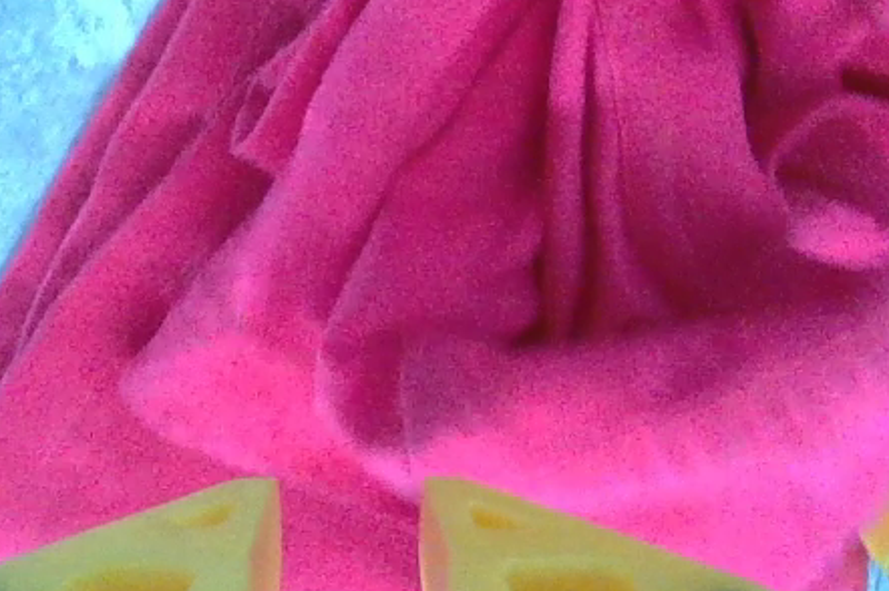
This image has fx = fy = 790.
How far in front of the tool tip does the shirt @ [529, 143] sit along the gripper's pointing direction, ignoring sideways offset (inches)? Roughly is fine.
3 in
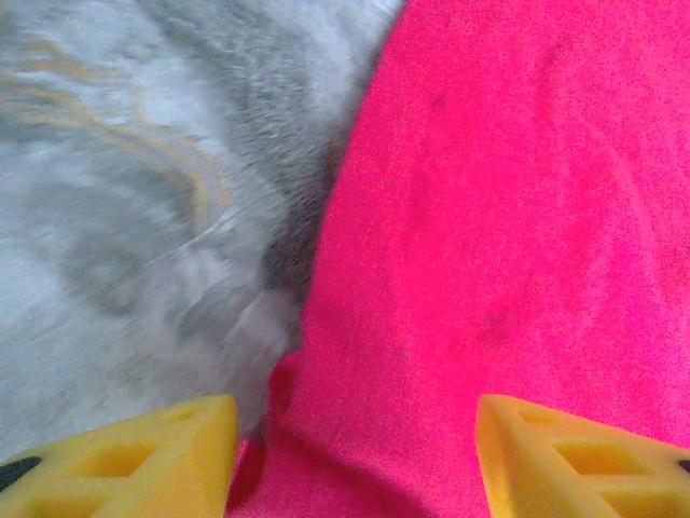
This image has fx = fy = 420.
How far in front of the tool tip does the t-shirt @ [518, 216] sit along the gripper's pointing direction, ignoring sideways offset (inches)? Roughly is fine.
3 in
